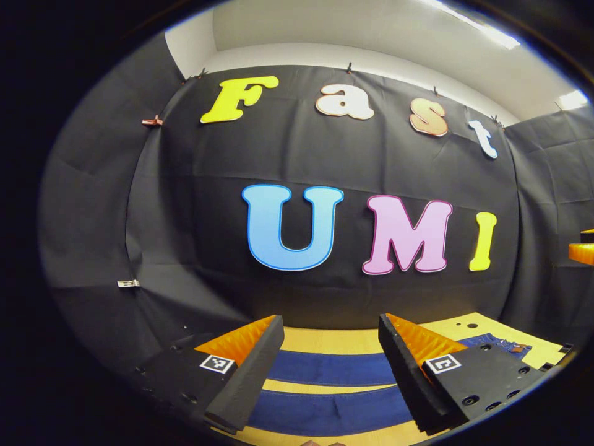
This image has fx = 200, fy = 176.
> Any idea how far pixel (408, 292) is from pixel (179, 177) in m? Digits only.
0.973
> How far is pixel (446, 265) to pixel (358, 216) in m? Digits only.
0.415
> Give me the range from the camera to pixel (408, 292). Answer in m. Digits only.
0.591
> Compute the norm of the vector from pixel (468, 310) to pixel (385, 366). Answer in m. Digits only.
0.575
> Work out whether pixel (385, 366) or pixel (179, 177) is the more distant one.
pixel (179, 177)
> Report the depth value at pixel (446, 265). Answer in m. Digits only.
0.569
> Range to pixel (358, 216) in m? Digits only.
0.592
